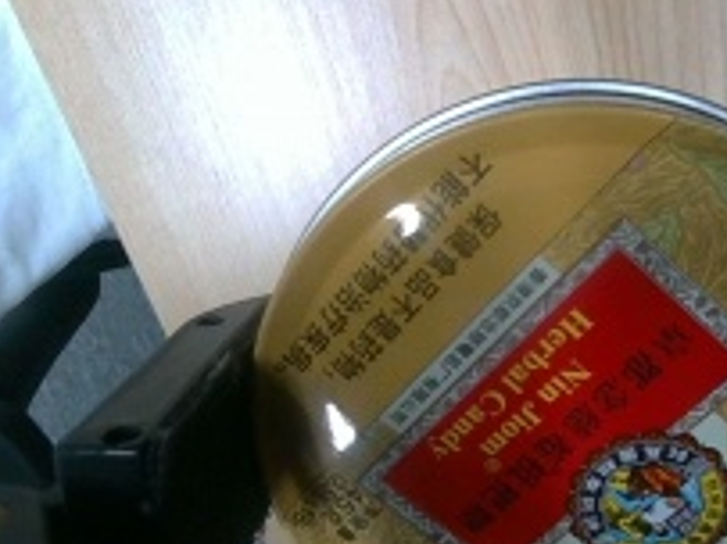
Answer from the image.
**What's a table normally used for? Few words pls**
Putting things on, working or eating at

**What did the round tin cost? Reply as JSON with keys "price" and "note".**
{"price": null, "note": "can't tell the price from a photo"}

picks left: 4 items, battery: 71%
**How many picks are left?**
There are 4 items left to pick.

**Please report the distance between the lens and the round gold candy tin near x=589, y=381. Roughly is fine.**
Around 0.08 metres.

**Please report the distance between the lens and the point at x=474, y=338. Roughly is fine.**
Around 0.08 metres.

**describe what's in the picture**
A round gold Nin Jiom Herbal Candy tin with a red label sits over a light wood-look surface, with a black gripper-like part at the lower left.

